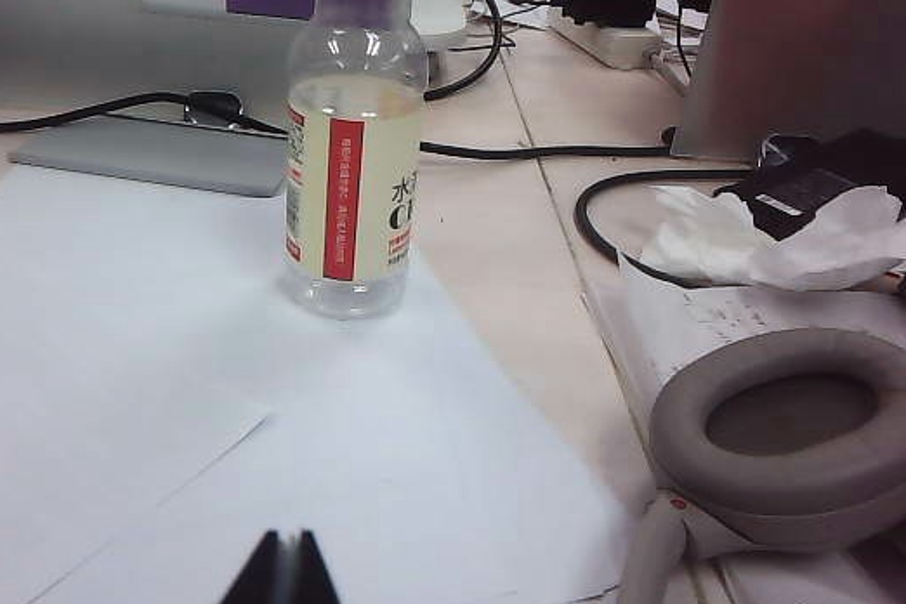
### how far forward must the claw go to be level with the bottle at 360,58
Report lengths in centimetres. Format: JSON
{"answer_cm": 26.4}

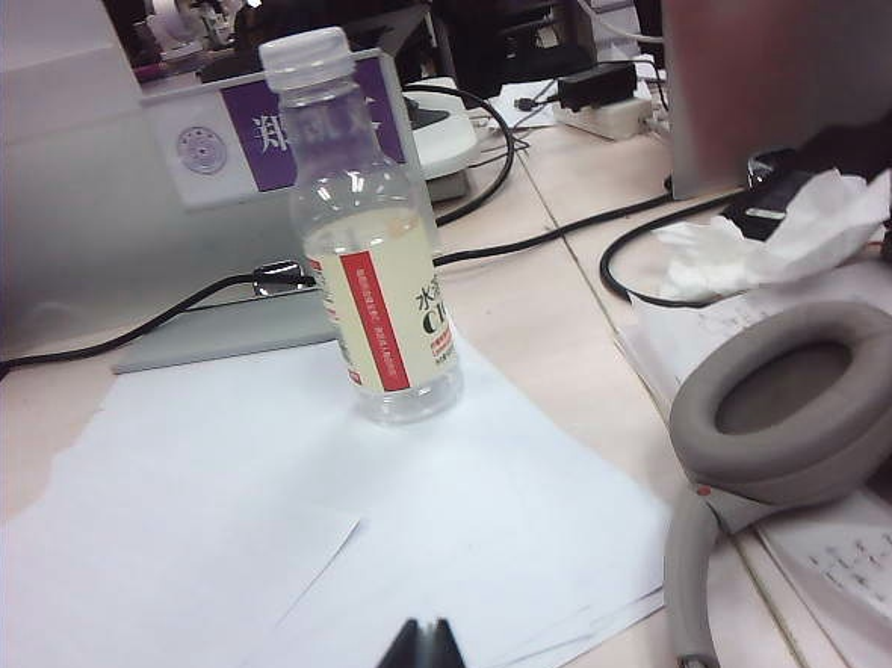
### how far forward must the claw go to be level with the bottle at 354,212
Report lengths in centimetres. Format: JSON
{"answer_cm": 25.8}

